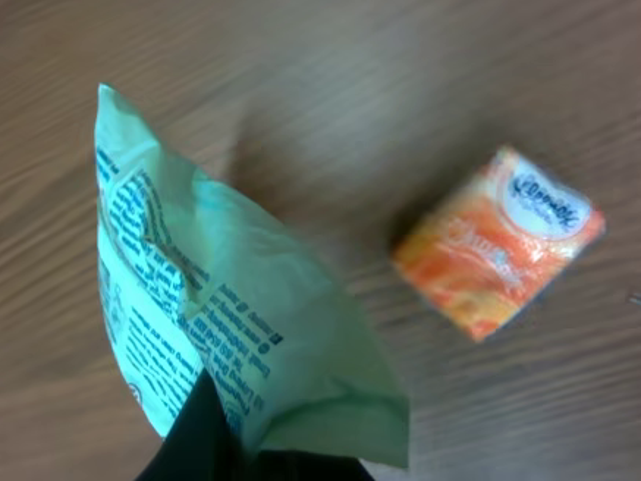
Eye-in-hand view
How wide do my fingers need to spread to hold the packet at (487, 251) (m)?

0.071

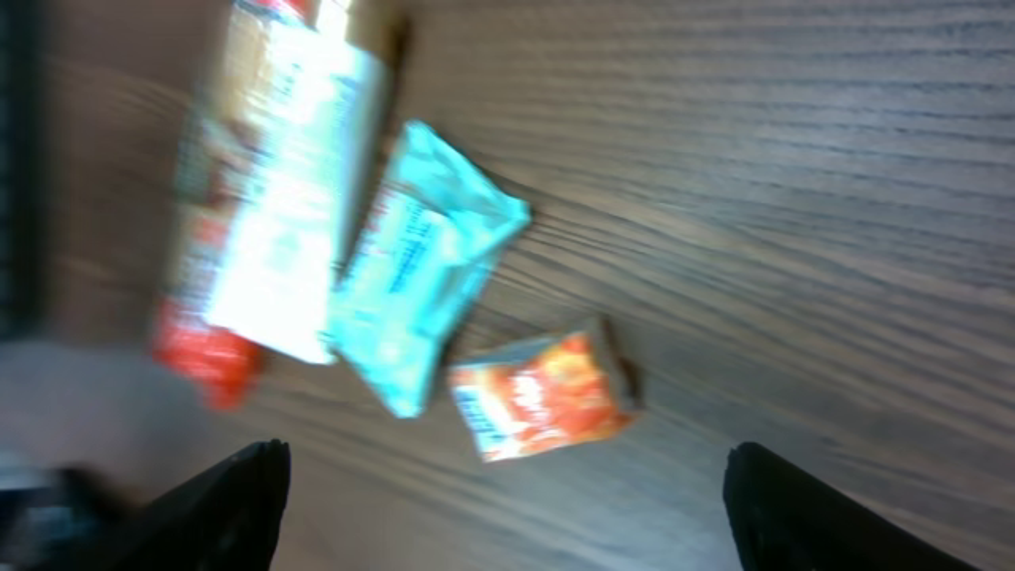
How wide do my fingers need to spread to hold the long packet at (446, 221) (m)?

0.064

